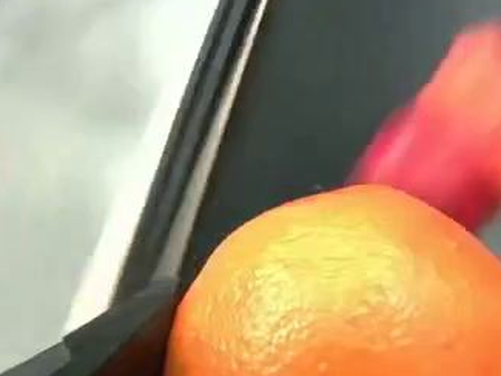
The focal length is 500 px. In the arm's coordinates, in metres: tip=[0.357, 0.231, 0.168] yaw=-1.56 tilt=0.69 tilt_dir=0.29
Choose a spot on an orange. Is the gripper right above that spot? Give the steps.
Orange: at (358, 339)
Where the gripper would land: (342, 303)
Error right in the image: about 0.008 m
Error up in the image: about -0.010 m
Image right, in the arm's axes = (cos(yaw), sin(yaw)) = (cos(-1.56), sin(-1.56)) = (0.011, -1.000)
Image up, in the arm's axes = (-sin(yaw), cos(yaw)) = (1.000, 0.011)
Move = error right * image right + error up * image up = 0.008 * (0.011, -1.000) + (-0.010) * (1.000, 0.011) = (-0.010, -0.008) m
Target = tip + move = (0.357, 0.231) + (-0.010, -0.008) = (0.347, 0.223) m
Length of the move = sqrt((-0.010)^2 + (-0.008)^2) = 0.013 m
Lined up (within 0.02 m)? 0.013 < 0.02, so yes
